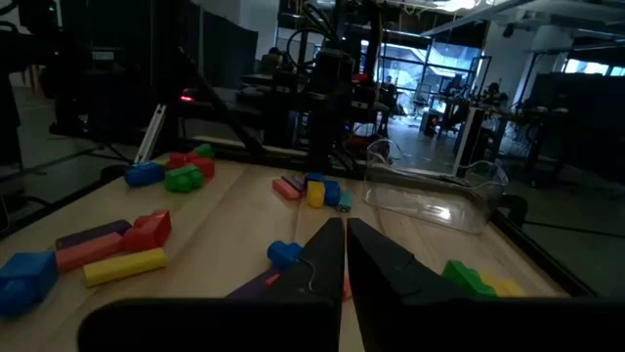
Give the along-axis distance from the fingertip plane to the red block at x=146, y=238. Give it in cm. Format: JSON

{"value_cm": 22.4}

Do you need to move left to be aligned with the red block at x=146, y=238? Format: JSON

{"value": true}

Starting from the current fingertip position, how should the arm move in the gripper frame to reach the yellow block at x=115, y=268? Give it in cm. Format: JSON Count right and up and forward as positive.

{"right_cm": -22.0, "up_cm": -14.8, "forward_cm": 17.9}

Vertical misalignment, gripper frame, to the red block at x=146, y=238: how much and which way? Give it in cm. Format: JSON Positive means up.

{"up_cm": -13.9}

